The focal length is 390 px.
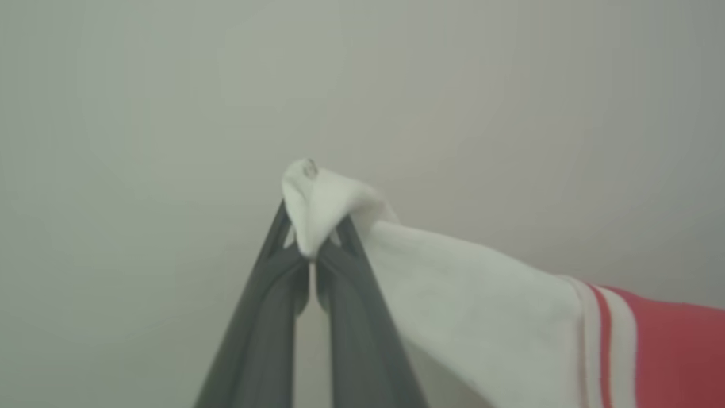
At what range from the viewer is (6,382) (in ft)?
1.093

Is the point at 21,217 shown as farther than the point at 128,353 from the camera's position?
No

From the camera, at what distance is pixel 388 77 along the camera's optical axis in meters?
0.340

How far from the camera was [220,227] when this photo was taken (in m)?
0.349

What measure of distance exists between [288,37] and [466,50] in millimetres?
158

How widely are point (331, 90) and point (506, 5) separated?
6.73 inches

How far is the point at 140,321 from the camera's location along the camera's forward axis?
1.157 feet

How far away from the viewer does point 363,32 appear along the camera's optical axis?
0.321 meters

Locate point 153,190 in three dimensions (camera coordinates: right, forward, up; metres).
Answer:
(-0.183, 0.322, 0.011)

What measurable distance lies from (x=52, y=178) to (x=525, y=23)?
42.9cm

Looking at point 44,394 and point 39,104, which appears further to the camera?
point 44,394

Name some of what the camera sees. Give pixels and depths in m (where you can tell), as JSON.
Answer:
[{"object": "white sleeve", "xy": [478, 308]}, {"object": "plain pale wall", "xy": [136, 53], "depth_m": 0.283}]

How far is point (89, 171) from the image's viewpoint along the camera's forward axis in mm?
299

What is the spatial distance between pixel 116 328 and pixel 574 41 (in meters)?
0.504

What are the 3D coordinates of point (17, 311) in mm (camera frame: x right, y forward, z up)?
(-304, 314, -97)

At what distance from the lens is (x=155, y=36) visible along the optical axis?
28.2cm

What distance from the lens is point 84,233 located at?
31.1 cm
